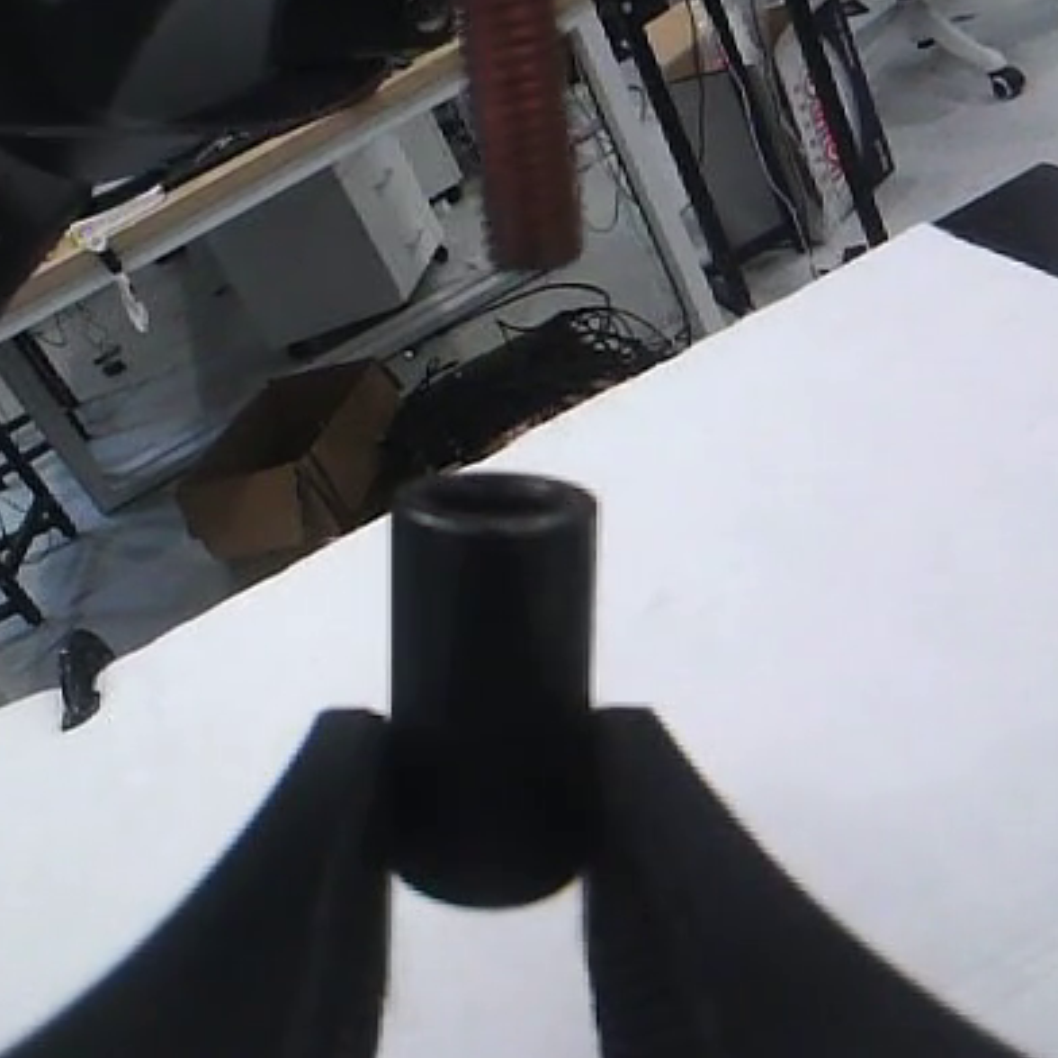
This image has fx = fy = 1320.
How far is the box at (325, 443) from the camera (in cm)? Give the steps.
Real size ~ 41.3 cm
Edges: (214, 554), (390, 379)
Size in pixels = sqrt((390 - 214)**2 + (554 - 379)**2) = 248 px
Depth = focal length * real size / size in pixels = 1320 * 41.3 / 248 = 219.8 cm
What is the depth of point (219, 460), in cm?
218.5
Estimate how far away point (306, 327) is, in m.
3.340
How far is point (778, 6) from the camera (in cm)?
234.4
